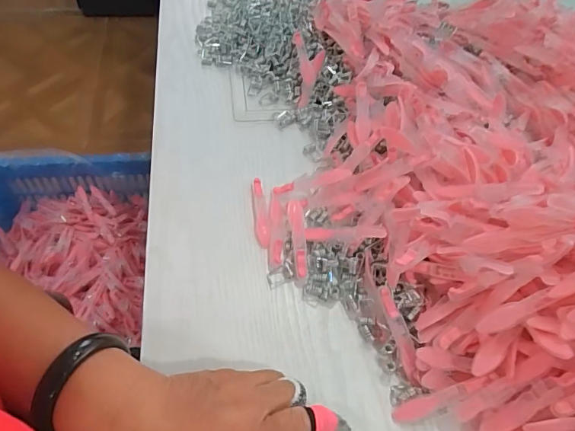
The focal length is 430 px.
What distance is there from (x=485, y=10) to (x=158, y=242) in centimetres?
57.3

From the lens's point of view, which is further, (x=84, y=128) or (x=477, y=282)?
(x=84, y=128)

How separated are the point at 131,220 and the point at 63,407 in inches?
27.91

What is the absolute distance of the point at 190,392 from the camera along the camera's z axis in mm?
266

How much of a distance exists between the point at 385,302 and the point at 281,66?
1.106 feet

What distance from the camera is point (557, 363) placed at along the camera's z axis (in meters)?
0.31

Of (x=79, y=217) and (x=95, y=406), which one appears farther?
(x=79, y=217)

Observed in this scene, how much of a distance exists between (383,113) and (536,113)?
193 millimetres

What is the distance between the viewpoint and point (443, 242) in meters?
0.36

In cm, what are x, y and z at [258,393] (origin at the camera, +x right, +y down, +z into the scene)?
(-1.9, 11.4, 27.5)

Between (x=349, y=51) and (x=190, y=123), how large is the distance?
20.8 centimetres

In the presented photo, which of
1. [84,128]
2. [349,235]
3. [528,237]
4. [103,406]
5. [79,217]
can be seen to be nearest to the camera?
[103,406]

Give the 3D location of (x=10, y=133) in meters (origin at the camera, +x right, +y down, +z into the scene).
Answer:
(-1.035, -0.306, 1.548)

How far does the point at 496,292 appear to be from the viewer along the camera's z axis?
0.33 meters

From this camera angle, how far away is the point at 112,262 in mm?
845

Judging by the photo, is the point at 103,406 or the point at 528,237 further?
the point at 528,237

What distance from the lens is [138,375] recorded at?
0.883 ft

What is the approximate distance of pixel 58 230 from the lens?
89.8 centimetres

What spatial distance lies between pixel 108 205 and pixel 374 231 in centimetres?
72.9

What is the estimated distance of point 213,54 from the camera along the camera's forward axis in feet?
1.89

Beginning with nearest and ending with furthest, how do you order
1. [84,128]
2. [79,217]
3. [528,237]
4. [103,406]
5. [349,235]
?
[103,406] < [528,237] < [349,235] < [79,217] < [84,128]

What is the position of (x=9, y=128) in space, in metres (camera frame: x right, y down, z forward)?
(-1.039, -0.326, 1.549)

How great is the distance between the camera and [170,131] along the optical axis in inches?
18.67
